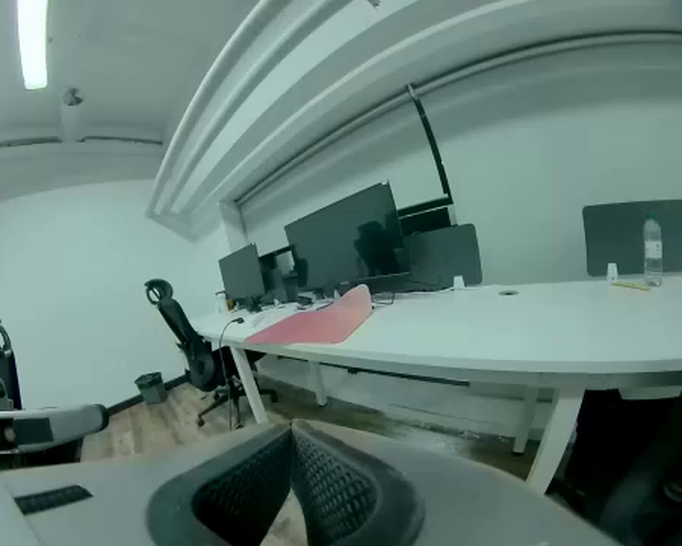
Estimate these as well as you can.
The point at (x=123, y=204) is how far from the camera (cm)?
183.2 centimeters
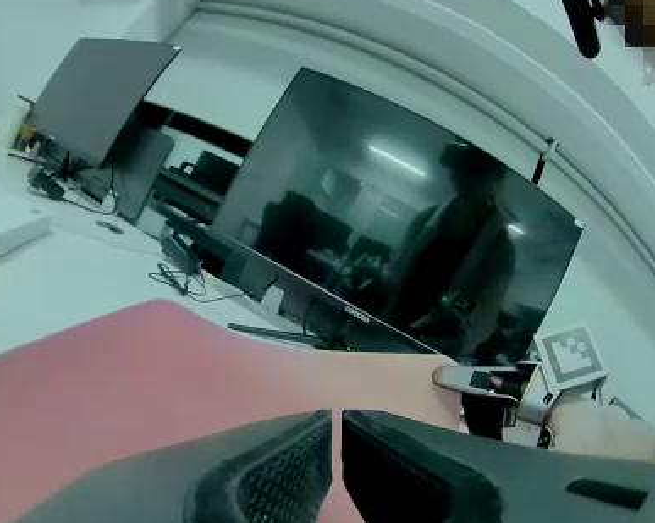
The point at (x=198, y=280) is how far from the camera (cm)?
50.1 centimeters
